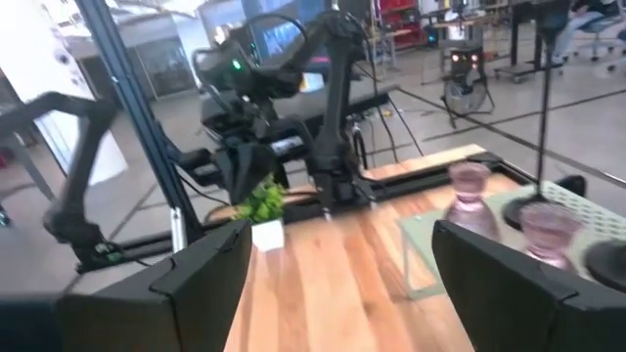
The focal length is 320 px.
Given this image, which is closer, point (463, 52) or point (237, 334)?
point (237, 334)

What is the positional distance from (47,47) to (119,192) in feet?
5.242

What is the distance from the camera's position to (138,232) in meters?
2.546

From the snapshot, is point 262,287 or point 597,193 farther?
point 597,193

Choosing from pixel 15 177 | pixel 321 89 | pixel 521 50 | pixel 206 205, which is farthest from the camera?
pixel 521 50

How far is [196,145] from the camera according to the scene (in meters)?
0.415

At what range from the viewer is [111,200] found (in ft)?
10.752

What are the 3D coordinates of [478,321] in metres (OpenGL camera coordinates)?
(0.043, -0.037, -0.082)

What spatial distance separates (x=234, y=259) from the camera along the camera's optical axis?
89 mm

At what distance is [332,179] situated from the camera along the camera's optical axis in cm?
71.3

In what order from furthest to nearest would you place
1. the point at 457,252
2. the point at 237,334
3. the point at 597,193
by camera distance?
1. the point at 597,193
2. the point at 237,334
3. the point at 457,252

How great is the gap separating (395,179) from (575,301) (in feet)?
2.424

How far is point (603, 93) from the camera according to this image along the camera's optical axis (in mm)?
3165

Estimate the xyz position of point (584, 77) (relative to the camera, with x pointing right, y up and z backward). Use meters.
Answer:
(3.149, 1.171, -3.682)

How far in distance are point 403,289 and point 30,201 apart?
464.8cm

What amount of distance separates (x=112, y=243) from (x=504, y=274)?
33.54 inches

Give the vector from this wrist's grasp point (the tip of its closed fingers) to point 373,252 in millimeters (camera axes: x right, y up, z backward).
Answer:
(98, -117, -473)

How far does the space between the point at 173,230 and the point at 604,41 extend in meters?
5.455

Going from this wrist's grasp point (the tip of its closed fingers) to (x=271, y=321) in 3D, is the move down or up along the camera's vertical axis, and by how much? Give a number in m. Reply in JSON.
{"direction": "down", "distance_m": 0.201}

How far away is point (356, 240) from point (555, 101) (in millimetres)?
3706

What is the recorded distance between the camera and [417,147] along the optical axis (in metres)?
3.001

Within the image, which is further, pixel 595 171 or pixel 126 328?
pixel 595 171

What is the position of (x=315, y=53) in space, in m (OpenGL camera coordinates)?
(0.004, 0.236, -0.601)

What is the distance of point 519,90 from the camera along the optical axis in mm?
3856

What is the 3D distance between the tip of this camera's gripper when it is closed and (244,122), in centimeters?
33.3

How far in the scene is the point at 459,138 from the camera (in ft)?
9.796

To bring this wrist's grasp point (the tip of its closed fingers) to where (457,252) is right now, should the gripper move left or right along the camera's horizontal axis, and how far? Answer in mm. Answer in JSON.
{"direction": "right", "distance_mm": 30}
